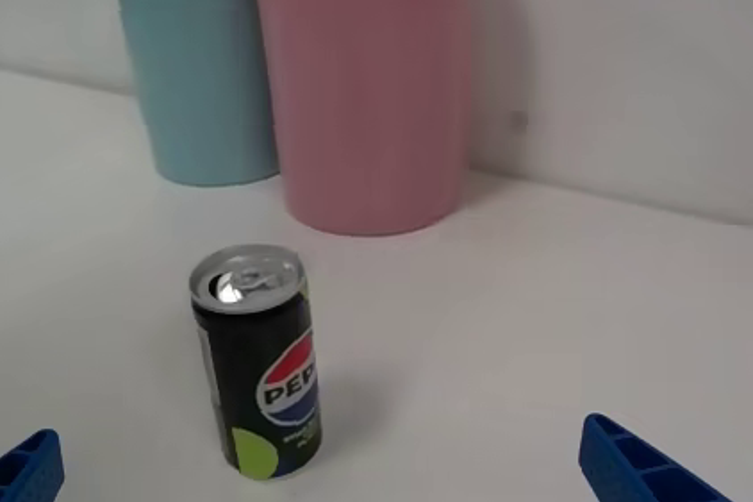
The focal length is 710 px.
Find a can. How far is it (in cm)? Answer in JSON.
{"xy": [261, 363], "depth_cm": 30.3}
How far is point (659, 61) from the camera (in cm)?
50.0
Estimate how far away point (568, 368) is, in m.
0.392
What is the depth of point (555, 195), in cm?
56.8
